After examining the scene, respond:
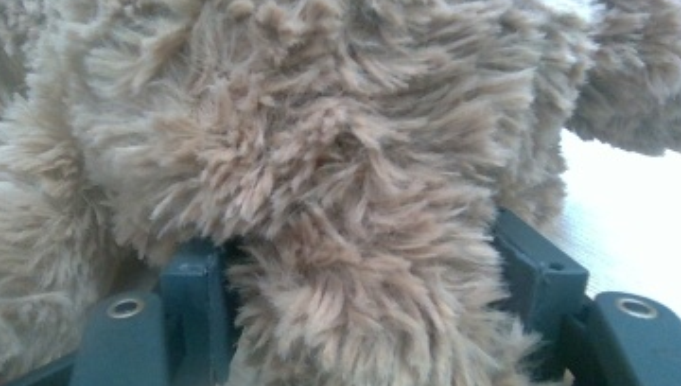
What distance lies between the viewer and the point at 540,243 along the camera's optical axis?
0.082 m

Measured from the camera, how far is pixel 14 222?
0.091 meters

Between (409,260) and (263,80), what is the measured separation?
0.041 metres

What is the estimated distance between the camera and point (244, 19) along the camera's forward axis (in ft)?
0.234

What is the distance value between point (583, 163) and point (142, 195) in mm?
183

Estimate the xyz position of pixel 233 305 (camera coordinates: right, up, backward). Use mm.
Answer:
(-21, -22, -78)

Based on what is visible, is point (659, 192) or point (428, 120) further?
point (659, 192)

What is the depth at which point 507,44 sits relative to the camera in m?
0.076

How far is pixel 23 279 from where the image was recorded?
9.1 cm

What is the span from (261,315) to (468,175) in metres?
0.047

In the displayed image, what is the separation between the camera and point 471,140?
75 mm

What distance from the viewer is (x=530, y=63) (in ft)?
0.251

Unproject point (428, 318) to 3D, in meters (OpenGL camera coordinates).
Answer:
(0.015, -0.022, -0.072)

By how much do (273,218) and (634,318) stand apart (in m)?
0.060

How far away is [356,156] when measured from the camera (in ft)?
0.241

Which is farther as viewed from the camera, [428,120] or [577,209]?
[577,209]

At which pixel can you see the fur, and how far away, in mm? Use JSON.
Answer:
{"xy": [362, 263], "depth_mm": 73}
